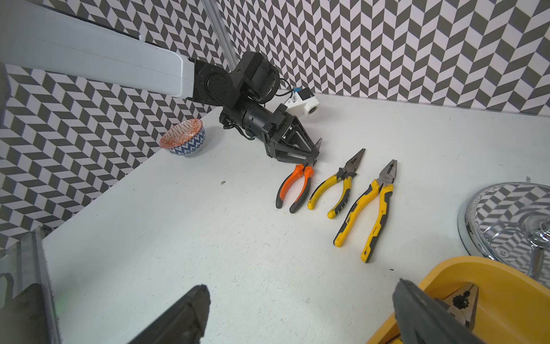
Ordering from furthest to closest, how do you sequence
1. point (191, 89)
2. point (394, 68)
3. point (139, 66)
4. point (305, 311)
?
point (394, 68)
point (191, 89)
point (139, 66)
point (305, 311)

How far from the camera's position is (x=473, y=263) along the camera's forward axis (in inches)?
6.67

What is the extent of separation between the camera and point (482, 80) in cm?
36.2

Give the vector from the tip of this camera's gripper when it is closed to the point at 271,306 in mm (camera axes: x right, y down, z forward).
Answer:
(-24, 101, 149)

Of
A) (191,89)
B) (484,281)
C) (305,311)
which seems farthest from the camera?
(191,89)

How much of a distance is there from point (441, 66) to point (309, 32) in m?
0.314

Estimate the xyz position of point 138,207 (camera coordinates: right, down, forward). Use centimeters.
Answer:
(-33.8, 5.9, 42.8)

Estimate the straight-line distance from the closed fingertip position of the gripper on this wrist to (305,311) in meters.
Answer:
0.171

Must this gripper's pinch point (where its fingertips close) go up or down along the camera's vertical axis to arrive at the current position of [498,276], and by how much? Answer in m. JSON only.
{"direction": "down", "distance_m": 0.027}

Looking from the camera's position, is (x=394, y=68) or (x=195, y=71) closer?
(x=195, y=71)

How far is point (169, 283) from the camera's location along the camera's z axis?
29.5 cm

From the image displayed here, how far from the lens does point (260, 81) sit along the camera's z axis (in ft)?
1.164

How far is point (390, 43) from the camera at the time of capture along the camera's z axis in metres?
0.413

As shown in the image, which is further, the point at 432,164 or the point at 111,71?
the point at 432,164

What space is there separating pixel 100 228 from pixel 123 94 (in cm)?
34.6

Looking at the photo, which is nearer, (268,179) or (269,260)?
(269,260)

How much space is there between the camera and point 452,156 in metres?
0.330

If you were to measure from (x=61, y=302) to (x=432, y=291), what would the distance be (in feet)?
1.771

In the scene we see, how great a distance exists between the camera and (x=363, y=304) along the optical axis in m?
0.225

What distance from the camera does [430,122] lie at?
399 mm

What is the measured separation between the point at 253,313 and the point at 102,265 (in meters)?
0.313

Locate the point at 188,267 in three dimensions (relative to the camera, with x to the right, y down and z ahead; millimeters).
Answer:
(-161, 130, 305)

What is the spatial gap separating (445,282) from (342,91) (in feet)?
1.617

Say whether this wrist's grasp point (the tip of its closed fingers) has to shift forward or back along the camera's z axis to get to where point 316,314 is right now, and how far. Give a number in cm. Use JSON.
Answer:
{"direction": "forward", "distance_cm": 13.3}

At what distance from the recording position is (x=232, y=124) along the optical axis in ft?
1.242

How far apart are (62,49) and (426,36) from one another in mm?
557

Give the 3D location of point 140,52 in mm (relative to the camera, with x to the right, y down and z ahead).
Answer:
(-200, -160, 257)
